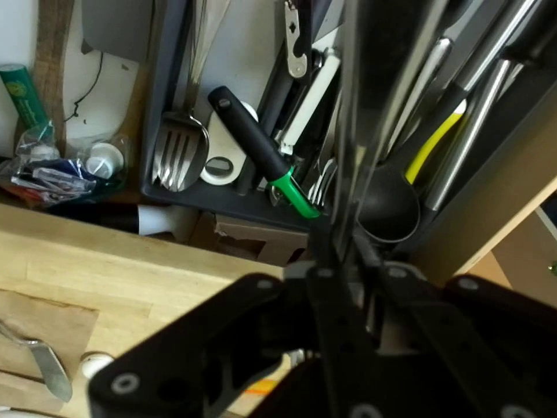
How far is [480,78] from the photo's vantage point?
0.388 metres

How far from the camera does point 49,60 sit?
14.47 inches

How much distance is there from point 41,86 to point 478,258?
1.526 feet

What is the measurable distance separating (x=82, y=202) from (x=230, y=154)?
0.527 feet

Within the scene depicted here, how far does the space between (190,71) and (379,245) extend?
0.278 metres

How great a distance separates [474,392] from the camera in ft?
0.248

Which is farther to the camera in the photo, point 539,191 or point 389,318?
point 539,191

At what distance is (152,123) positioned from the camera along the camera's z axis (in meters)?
0.376

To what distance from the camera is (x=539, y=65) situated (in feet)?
1.268

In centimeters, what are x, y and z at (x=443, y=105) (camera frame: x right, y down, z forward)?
(15.1, -9.5, 39.8)

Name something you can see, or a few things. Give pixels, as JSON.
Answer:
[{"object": "fork", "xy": [368, 116]}]

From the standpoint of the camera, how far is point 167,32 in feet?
1.081

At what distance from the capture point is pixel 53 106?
0.397 m

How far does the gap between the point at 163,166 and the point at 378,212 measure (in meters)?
0.232

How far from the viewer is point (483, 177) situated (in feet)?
1.465

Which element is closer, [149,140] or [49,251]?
[49,251]

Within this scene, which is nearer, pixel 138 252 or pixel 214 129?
pixel 138 252

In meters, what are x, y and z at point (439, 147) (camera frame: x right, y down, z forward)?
(0.163, -0.062, 0.443)
